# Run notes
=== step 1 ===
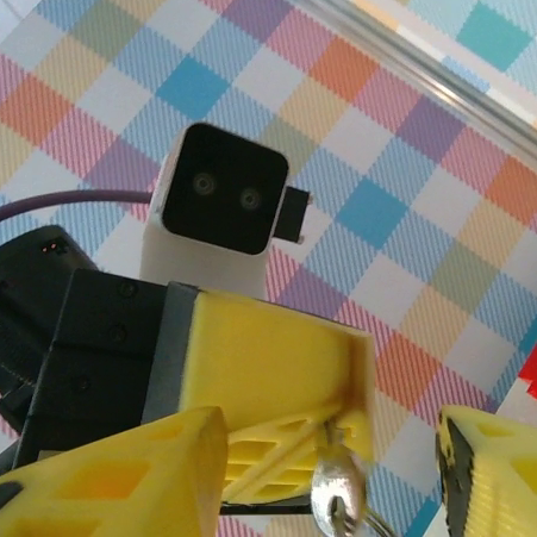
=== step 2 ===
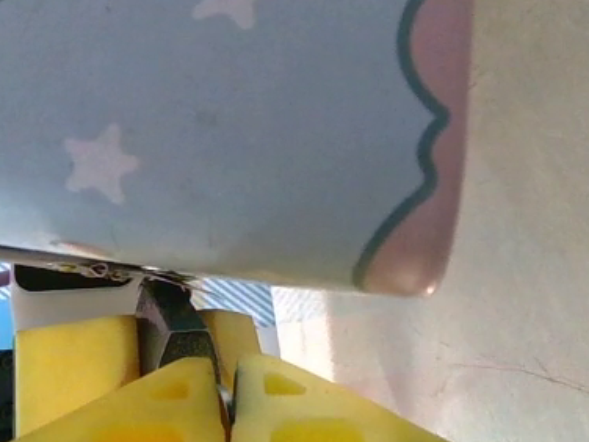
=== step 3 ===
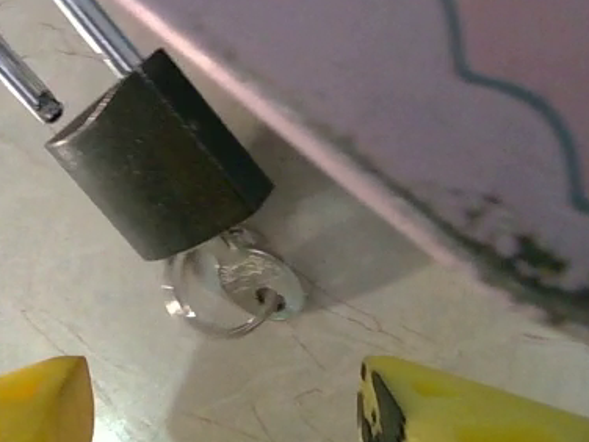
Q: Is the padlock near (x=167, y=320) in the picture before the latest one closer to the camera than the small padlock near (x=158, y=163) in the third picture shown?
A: No.
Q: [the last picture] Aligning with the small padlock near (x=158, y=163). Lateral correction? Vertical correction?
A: 10 mm left, 31 mm up.
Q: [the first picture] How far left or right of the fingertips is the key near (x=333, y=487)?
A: 1 mm right.
